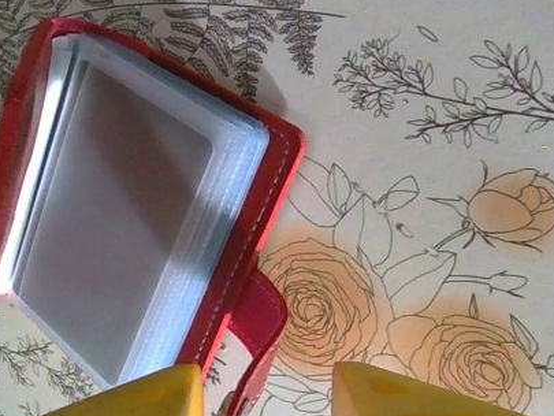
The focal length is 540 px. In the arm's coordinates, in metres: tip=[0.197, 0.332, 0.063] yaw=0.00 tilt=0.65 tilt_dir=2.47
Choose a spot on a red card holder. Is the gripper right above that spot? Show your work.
Red card holder: at (244, 304)
Where the gripper would land: (366, 316)
Error right in the picture ≈ -0.033 m
Error up in the picture ≈ 0.000 m
Picture right, in the arm's axes = (cos(yaw), sin(yaw)) = (cos(0.00), sin(0.00)) = (1.000, 0.000)
Picture up, in the arm's axes = (-sin(yaw), cos(yaw)) = (0.000, 1.000)
Move = error right × picture right + error up × picture up = -0.033 × (1.000, 0.000) + 0.000 × (0.000, 1.000) = (-0.033, 0.000) m
Goal = tip + move = (0.197, 0.332) + (-0.033, 0.000) = (0.164, 0.332) m
Distance to move = √((-0.033)² + 0.000²) = 0.033 m
Lined up (within 0.02 m)? 0.033 ≥ 0.02, so no
